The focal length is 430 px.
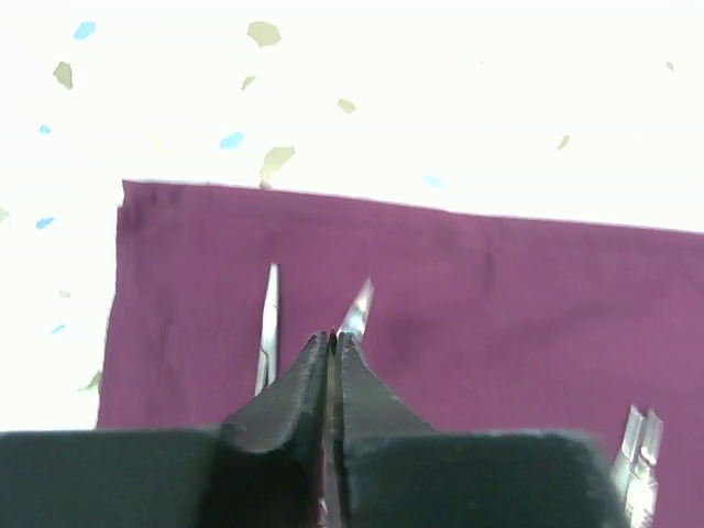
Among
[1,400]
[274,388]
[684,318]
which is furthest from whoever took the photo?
[1,400]

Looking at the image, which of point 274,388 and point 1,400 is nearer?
point 274,388

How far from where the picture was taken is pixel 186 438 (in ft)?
0.108

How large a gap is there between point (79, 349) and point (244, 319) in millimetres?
91

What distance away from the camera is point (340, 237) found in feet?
0.704

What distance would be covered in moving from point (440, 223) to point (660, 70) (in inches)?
5.16

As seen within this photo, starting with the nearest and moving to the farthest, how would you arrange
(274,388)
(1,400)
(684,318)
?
(274,388) → (684,318) → (1,400)

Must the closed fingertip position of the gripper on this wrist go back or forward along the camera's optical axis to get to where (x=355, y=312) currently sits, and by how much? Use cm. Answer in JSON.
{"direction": "forward", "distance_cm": 6.6}

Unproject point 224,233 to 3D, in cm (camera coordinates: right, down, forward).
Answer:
(-6.8, -1.7, 21.8)

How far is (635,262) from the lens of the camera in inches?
8.10

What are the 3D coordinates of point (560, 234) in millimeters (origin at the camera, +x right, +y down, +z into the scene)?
(98, -16, 208)

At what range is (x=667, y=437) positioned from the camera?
0.672ft

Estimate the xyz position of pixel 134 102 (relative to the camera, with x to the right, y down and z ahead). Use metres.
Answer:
(-0.117, -0.086, 0.222)

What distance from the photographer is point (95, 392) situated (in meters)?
0.223

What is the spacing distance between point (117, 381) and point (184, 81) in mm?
160

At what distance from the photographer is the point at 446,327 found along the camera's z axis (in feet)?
0.694

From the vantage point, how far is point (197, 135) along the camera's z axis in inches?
8.67

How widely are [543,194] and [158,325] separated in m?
0.205

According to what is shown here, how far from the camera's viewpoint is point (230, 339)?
0.218 m

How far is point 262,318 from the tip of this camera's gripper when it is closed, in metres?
0.080

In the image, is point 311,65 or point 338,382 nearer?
point 338,382

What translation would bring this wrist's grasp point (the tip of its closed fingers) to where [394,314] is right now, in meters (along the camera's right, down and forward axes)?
(0.026, -0.001, 0.065)

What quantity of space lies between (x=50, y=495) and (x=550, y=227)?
0.707 ft

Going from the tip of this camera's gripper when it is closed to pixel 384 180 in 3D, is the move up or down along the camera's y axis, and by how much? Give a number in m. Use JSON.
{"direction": "up", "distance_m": 0.068}

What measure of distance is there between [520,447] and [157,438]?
28 millimetres

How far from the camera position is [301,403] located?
0.086 m

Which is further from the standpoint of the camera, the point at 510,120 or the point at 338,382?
the point at 510,120
